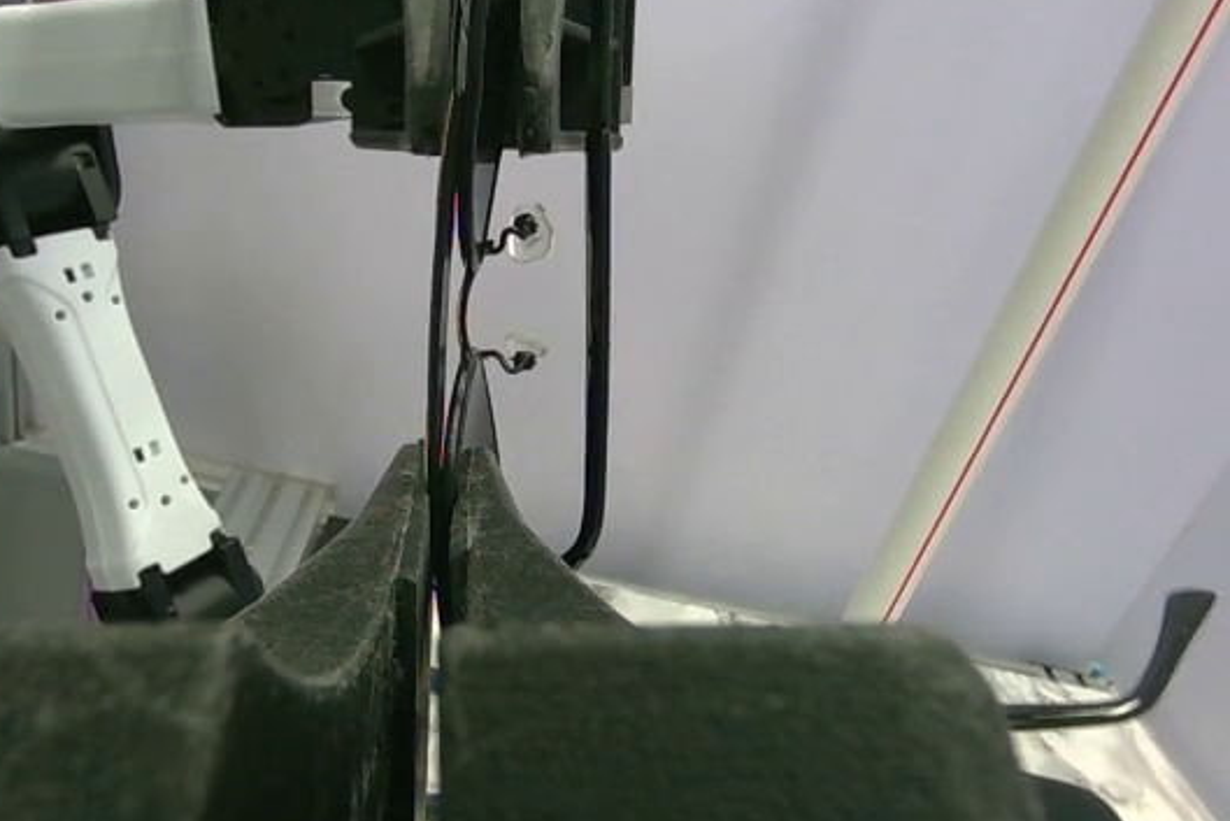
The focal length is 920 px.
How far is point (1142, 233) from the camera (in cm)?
68.1
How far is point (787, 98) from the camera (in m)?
0.658
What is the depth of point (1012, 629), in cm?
85.8
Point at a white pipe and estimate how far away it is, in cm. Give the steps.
Pixel: (1191, 10)
Opposite edges: (1036, 242), (1090, 270)
Apparent size = √((1090 - 1036)² + (270 - 242)²) = 61 px
Real size ≈ 2.4 cm
Depth = focal length × real size / apparent size = 920 × 2.4 / 61 = 36.2 cm
